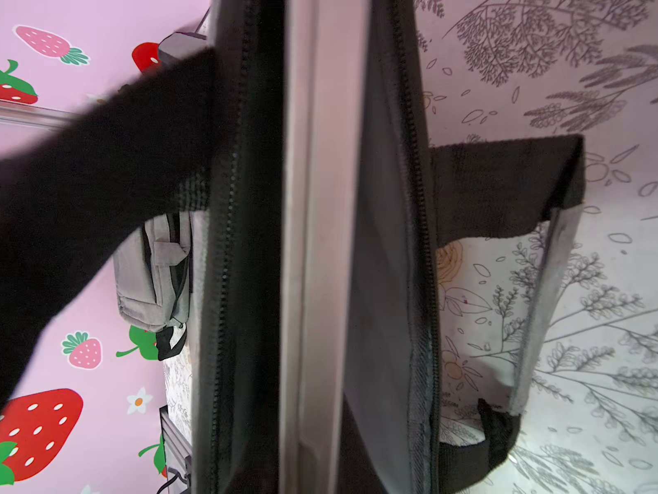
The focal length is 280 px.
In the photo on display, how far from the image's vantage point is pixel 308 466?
0.203 ft

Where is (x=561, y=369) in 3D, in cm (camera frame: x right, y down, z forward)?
(11.7, 5.8, 15.5)

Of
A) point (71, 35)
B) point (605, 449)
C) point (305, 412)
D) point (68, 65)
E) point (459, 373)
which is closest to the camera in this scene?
point (305, 412)

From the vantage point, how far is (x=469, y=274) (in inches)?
7.05

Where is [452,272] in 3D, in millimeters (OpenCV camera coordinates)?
(78, 15, 186)

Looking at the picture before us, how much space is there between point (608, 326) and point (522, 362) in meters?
0.040

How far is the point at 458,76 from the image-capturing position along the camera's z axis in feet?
0.568

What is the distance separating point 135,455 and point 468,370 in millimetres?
904

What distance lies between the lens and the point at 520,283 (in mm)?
163

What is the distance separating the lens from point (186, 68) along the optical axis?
6.4 cm

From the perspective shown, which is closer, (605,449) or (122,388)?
(605,449)

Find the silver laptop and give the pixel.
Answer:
(318,256)

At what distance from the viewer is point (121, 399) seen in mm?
676

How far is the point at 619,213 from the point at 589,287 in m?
0.034

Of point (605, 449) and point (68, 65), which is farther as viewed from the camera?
point (68, 65)

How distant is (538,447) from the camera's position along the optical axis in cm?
16.4

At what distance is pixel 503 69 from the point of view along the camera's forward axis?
15.9 centimetres

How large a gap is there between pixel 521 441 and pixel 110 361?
2.791 feet
